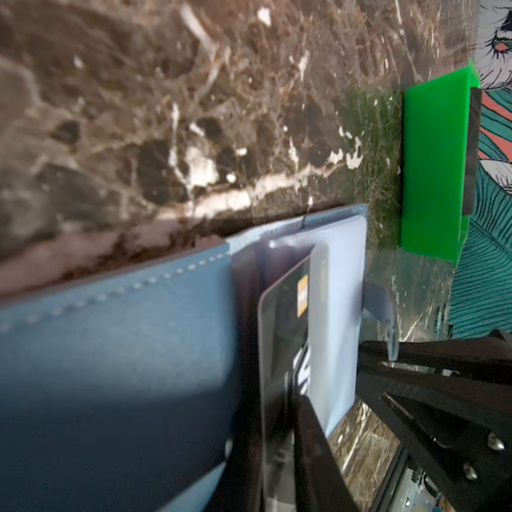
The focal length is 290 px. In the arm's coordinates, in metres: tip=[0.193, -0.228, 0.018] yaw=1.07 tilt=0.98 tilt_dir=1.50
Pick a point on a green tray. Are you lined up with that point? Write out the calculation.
Green tray: at (443, 121)
Going straight down, the gripper lands at: (253, 403)
Gap right in the image ≈ 0.151 m
Gap up in the image ≈ 0.117 m
Image right, in the arm's axes = (cos(yaw), sin(yaw)) = (cos(1.07), sin(1.07)) = (0.480, 0.877)
Image up, in the arm's axes = (-sin(yaw), cos(yaw)) = (-0.877, 0.480)
Move = gap right × image right + gap up × image up = 0.151 × (0.480, 0.877) + 0.117 × (-0.877, 0.480) = (-0.030, 0.189) m
Goal = tip + move = (0.193, -0.228) + (-0.030, 0.189) = (0.163, -0.039) m
Distance to move = √((-0.030)² + 0.189²) = 0.191 m
Lined up (within 0.02 m)? 0.191 ≥ 0.02, so no
